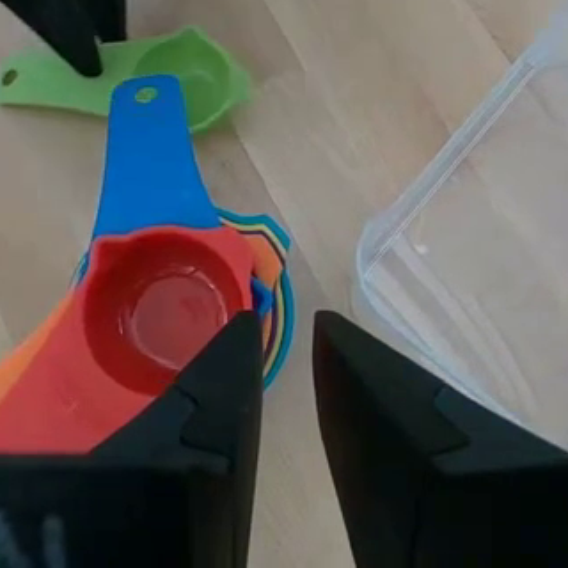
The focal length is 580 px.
Ignoring sideways offset, the blue handle at (142, 169) is ahead of the fingertips along the gripper's pointing direction by 0.115 m.
In the end effector frame, the vertical misalignment between the approach axis and the blue handle at (142, 169) is 0.008 m up.
The side of the gripper that the blue handle at (142, 169) is on is the left.
